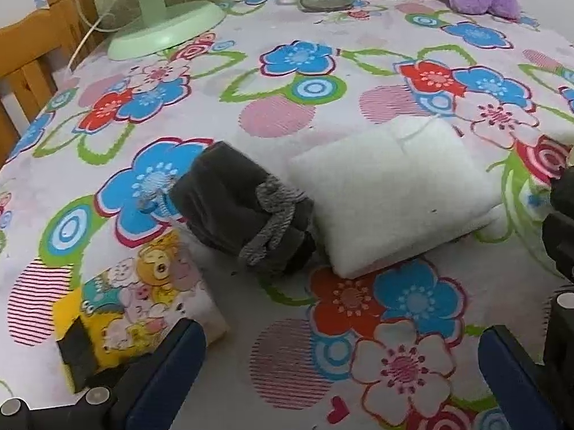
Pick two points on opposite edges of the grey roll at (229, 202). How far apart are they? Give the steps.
Actual span ≈ 6.0 cm
Endpoints: (184, 173), (311, 257)
Apparent span = √((311 − 184)² + (257 − 173)²) = 152 px
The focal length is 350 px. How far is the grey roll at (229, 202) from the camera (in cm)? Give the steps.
Depth = focal length × actual span ÷ apparent span = 350 × 6.0 ÷ 152 = 13.8 cm
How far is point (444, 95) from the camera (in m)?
0.250
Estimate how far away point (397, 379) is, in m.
0.125
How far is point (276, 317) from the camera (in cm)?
14.3
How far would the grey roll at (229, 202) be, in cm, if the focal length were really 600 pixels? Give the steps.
Depth = focal length × actual span ÷ apparent span = 600 × 6.0 ÷ 152 = 23.7 cm
